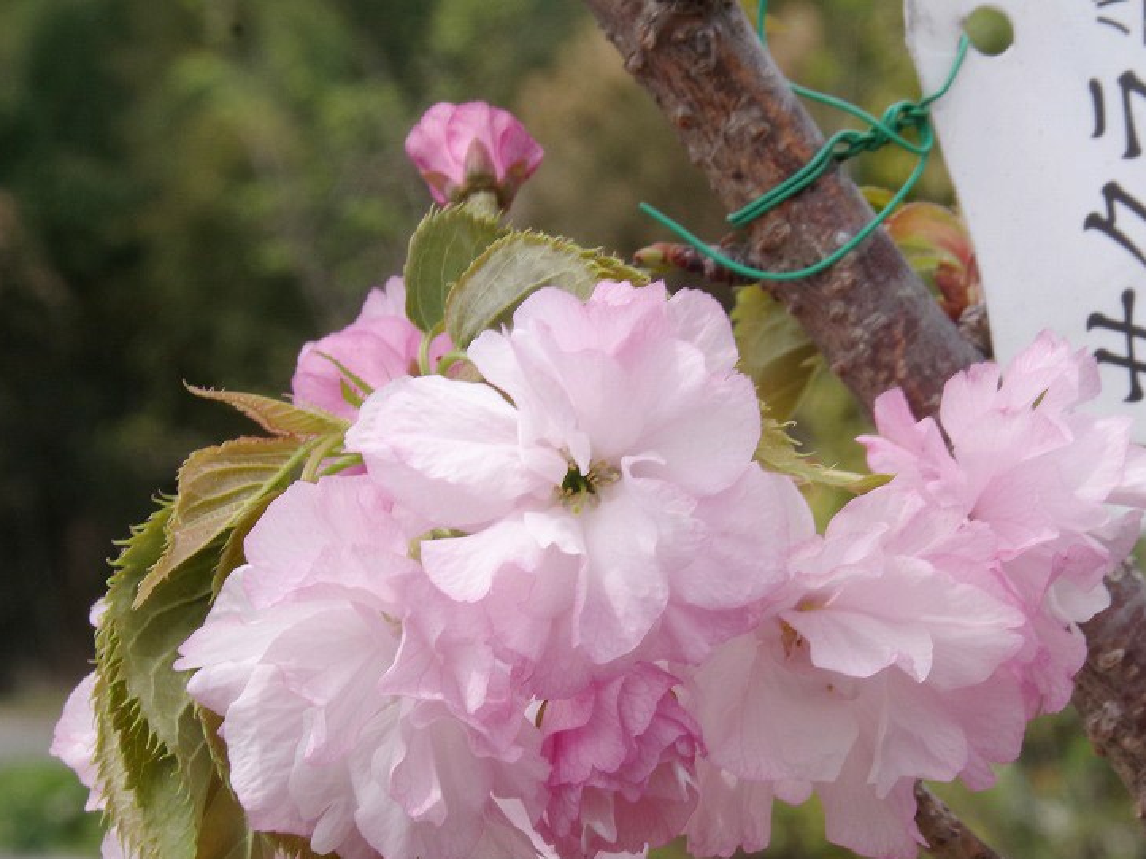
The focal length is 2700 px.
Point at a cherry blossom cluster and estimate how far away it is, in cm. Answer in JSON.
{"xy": [621, 637], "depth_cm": 28.0}
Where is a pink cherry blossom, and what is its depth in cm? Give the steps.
Position in the image: (592, 483)
Edges: (389, 385), (780, 581)
Size in the image = sqrt((780 - 389)^2 + (581 - 385)^2) = 437 px
Real size ≈ 4.7 cm
Distance = focal length * real size / size in the image = 2700 * 4.7 / 437 = 29.0 cm
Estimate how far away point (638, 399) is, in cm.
29.2
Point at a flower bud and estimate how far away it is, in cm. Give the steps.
Position in the image: (472, 151)
Edges: (405, 142), (540, 161)
Size in the image = sqrt((540 - 405)^2 + (161 - 142)^2) = 136 px
Real size ≈ 1.9 cm
Distance = focal length * real size / size in the image = 2700 * 1.9 / 136 = 37.7 cm
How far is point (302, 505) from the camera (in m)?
0.289
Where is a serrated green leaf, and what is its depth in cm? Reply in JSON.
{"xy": [153, 710], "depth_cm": 30.5}
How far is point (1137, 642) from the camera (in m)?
0.374
